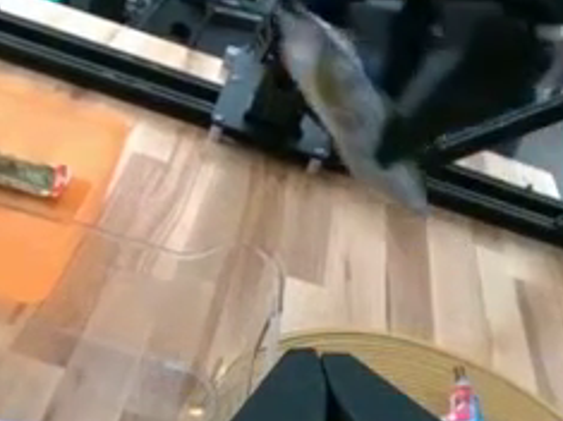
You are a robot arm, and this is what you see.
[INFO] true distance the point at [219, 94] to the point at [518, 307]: 39.4 cm
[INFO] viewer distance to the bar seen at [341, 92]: 35.6 cm
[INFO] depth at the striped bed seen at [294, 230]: not found
